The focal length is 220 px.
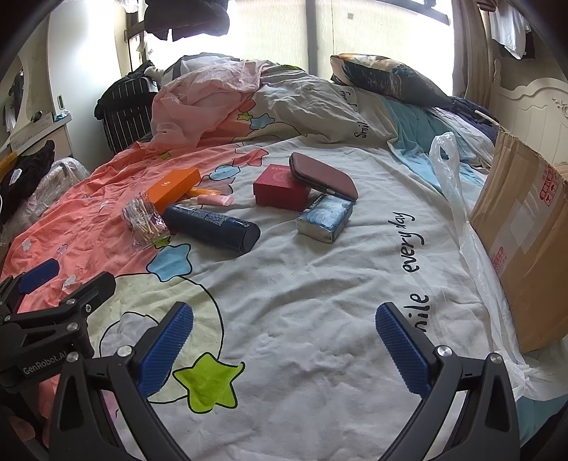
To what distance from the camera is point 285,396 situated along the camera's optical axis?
0.13 meters

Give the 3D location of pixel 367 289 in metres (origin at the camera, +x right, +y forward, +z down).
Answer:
(0.077, 0.189, 0.043)

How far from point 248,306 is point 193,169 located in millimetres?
253

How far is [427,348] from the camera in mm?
65

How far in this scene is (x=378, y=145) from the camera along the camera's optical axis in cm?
47.0

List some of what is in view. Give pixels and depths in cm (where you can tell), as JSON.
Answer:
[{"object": "orange box", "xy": [174, 188], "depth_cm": 29.3}, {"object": "white plastic bag", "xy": [451, 174], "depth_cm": 24.7}, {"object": "cardboard box", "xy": [525, 231]}]

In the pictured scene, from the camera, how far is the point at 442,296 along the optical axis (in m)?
0.17

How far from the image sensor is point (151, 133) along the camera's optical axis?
642mm

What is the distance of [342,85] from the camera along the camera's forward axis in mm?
580

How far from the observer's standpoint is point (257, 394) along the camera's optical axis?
129 mm

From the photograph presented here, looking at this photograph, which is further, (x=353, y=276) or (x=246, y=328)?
(x=353, y=276)

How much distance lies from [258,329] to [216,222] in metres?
0.12

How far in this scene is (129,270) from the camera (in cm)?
21.8

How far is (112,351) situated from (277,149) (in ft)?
1.47

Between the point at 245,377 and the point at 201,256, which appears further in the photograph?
the point at 201,256

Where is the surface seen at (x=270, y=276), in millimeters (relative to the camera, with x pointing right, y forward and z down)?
(-14, 208, 32)

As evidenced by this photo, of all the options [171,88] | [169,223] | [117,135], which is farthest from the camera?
[117,135]

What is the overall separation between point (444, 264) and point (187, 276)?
0.947 feet
